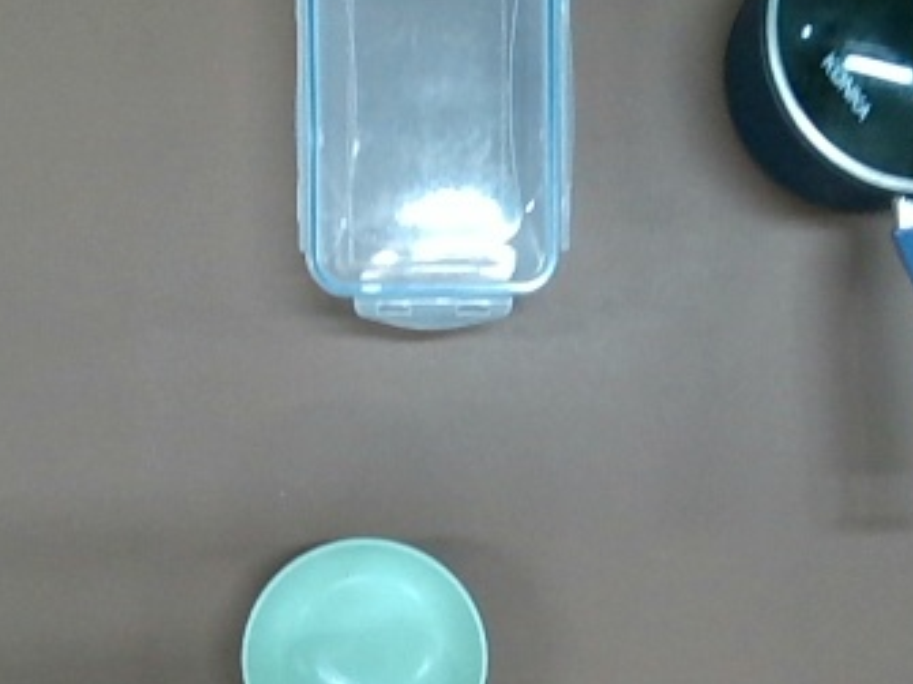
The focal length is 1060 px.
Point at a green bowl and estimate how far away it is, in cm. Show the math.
Pixel: (361, 633)
Edge pixels: (243, 658), (486, 658)
Size in pixels = 486 - 243 = 243 px
Physical size ≈ 13.7 cm
Distance = focal length * physical size / size in pixels = 1060 * 13.7 / 243 = 59.8 cm
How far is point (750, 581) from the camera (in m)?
0.626
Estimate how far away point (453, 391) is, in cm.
61.7
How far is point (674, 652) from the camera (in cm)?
62.8
